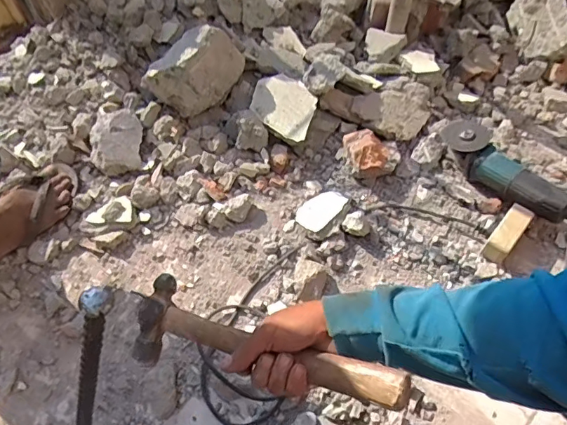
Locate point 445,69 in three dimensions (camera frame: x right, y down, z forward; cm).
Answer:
(36.7, -32.5, 108.6)

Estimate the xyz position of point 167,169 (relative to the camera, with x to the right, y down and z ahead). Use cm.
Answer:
(-23.2, -8.6, 95.6)

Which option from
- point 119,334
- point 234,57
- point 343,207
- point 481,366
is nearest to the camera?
point 481,366

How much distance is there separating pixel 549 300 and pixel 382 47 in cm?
84.3

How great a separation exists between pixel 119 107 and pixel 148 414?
61.0 cm

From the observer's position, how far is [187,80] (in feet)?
3.08

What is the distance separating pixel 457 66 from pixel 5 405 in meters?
1.09

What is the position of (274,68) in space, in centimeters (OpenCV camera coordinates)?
(-2.1, -31.4, 104.2)

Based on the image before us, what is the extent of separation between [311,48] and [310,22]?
17.6 centimetres

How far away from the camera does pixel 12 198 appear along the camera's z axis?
85.8 centimetres

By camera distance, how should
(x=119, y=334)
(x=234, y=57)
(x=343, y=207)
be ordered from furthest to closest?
(x=234, y=57) > (x=343, y=207) > (x=119, y=334)

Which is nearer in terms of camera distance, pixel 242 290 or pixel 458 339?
pixel 458 339

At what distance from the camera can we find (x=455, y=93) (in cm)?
106.4

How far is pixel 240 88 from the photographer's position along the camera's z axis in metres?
1.00

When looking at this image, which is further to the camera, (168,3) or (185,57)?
(168,3)

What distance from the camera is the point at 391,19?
1.08 meters

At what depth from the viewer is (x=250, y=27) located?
1.09m

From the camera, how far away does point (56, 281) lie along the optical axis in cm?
85.3

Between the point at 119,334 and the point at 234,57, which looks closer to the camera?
the point at 119,334

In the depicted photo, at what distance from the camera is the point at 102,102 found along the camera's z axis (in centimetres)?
101.9

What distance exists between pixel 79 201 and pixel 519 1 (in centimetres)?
110.7

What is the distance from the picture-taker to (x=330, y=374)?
42.7 centimetres

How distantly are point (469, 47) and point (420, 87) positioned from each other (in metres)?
0.20
